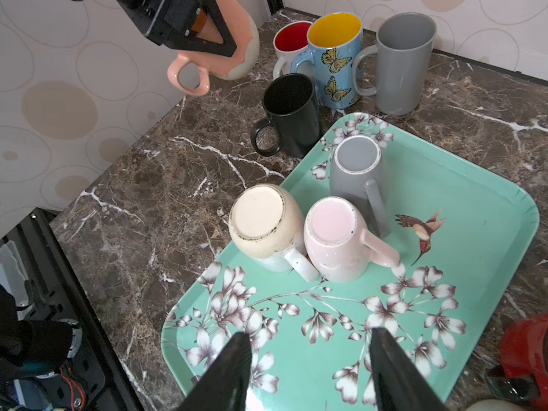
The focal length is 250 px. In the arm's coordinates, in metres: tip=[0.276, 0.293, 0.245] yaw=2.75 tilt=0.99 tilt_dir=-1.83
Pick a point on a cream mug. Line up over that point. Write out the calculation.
Cream mug: at (265, 219)
Spot straight below the gripper: (349, 348)
Error right in the picture: about -0.079 m
Error up in the picture: about 0.117 m
Picture right, in the arm's axes = (cos(yaw), sin(yaw)) = (cos(2.75), sin(2.75)) = (-0.924, 0.382)
Picture up, in the arm's axes = (-sin(yaw), cos(yaw)) = (-0.382, -0.924)
Move = error right * picture right + error up * picture up = -0.079 * (-0.924, 0.382) + 0.117 * (-0.382, -0.924) = (0.028, -0.138) m
Target = tip + move = (0.276, 0.293) + (0.028, -0.138) = (0.304, 0.155) m
Distance to move = sqrt(0.028^2 + (-0.138)^2) = 0.141 m
Lined up before the move (within 0.02 m)? 0.141 >= 0.02, so no
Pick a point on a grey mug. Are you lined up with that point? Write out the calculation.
Grey mug: at (358, 166)
Spot straight below the gripper: (349, 348)
Error right in the picture: about 0.029 m
Error up in the picture: about 0.165 m
Picture right, in the arm's axes = (cos(yaw), sin(yaw)) = (cos(2.75), sin(2.75)) = (-0.924, 0.382)
Picture up, in the arm's axes = (-sin(yaw), cos(yaw)) = (-0.382, -0.924)
Move = error right * picture right + error up * picture up = 0.029 * (-0.924, 0.382) + 0.165 * (-0.382, -0.924) = (-0.090, -0.141) m
Target = tip + move = (0.276, 0.293) + (-0.090, -0.141) = (0.186, 0.152) m
Distance to move = sqrt((-0.090)^2 + (-0.141)^2) = 0.167 m
Lined up (within 0.02 m)? 0.167 >= 0.02, so no
